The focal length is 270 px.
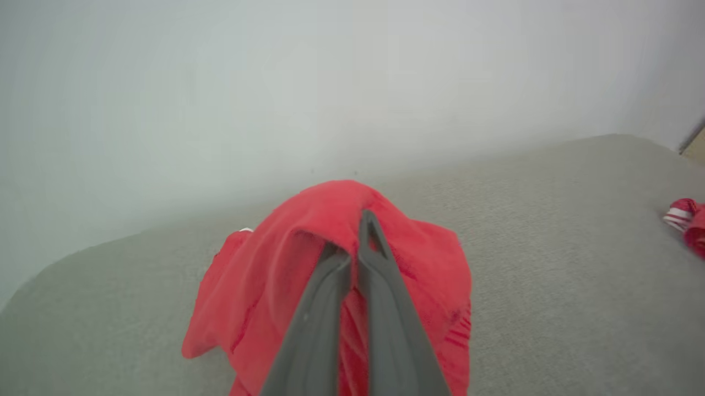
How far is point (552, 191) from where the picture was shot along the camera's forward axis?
338 millimetres

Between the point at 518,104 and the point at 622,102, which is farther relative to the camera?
the point at 622,102

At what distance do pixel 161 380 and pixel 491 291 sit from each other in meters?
0.295

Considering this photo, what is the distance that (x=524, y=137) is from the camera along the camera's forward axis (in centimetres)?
59.8

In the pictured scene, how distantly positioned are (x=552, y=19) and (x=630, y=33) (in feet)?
0.709

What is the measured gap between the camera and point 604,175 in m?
0.355

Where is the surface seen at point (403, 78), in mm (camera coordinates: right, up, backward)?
(91, 188, -441)

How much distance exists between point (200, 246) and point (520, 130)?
0.645 meters

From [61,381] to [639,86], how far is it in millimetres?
1096

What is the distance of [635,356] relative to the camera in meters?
0.198

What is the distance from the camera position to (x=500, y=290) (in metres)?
0.245

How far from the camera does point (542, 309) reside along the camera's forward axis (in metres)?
0.230

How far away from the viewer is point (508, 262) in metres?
0.266

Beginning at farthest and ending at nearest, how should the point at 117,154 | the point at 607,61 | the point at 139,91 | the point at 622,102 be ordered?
1. the point at 622,102
2. the point at 607,61
3. the point at 117,154
4. the point at 139,91

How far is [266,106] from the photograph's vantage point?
417 millimetres

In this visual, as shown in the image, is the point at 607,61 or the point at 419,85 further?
the point at 607,61

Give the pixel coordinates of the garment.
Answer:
(259, 275)

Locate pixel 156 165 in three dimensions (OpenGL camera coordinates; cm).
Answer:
(-31.3, 4.3, -43.3)
